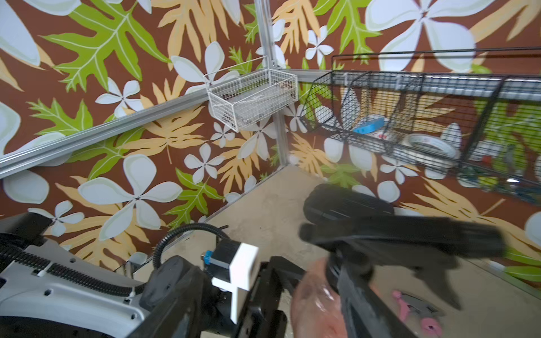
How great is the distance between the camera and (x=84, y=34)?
0.419 m

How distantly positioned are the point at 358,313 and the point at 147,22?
66.4 centimetres

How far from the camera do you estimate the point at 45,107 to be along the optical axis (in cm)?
41.8

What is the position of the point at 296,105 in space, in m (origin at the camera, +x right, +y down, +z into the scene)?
(0.108, -0.234, 0.755)

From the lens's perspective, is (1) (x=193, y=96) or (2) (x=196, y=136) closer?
(1) (x=193, y=96)

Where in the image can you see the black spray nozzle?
(400, 240)

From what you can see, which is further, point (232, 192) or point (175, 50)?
point (232, 192)

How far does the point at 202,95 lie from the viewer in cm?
60.5

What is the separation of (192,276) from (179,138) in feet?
2.013

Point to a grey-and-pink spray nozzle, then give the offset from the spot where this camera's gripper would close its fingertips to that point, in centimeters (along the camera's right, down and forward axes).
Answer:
[415,309], offset (31.2, 23.1, 31.1)

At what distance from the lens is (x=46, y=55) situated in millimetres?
396

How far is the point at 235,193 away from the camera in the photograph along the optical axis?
2.818 feet

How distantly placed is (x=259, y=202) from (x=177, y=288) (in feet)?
2.268

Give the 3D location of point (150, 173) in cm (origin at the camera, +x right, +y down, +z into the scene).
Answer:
(-37.7, 1.3, 60.4)

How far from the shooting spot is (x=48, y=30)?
0.387 meters

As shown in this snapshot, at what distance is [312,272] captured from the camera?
0.579ft

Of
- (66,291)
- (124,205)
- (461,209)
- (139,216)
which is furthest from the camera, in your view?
(139,216)

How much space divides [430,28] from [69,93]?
777 millimetres

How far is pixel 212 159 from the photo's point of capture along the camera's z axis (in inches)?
28.64
